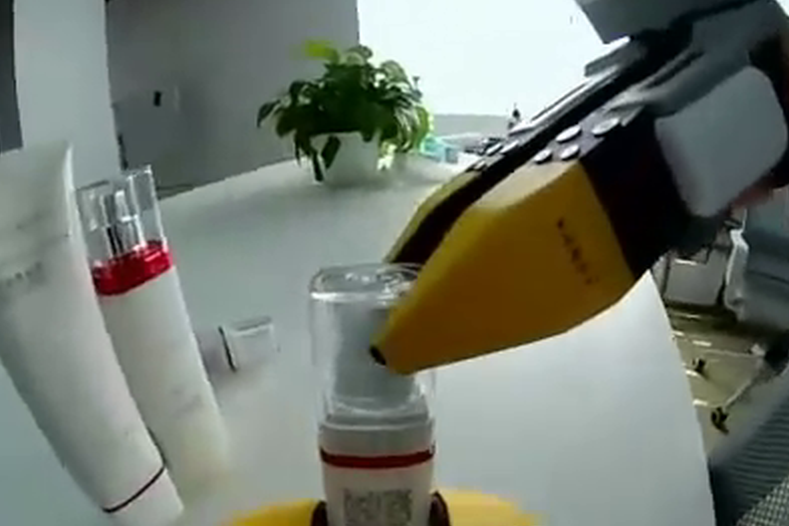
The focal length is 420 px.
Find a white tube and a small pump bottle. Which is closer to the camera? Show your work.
White tube: pixel (57, 332), depth ≈ 12.6 cm
Small pump bottle: pixel (376, 442), depth ≈ 8.7 cm
Compare the depths: 8.7 < 12.6
Closer: small pump bottle
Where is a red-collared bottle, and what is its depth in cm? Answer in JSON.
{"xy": [157, 332], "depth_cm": 17.2}
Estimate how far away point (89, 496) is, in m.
0.149
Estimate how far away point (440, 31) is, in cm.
204.5
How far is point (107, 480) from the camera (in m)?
0.148
